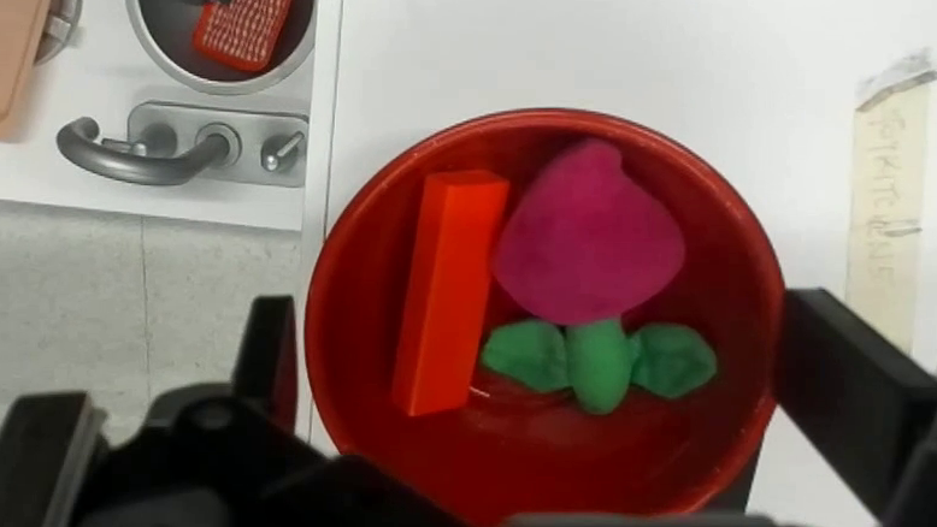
**If the plush toy stays put, which way does the red-orange block near (447, 294) go to reach it, right or left?**
right

**Is a finger opening of 2 cm too small for the red-orange block near (447, 294)? Reply YES or NO.**
YES

**If the bowl near (575, 475) marks the destination, how far should the red-orange block near (447, 294) travel left/right, up/down and forward/back as the camera sees it? Report lengths in centimeters. Count right and up and forward as positive.**
+4.6, -6.6, +0.2

**With respect to the picture, does the plush toy head down or up to reach the bowl near (575, 475)?**
down

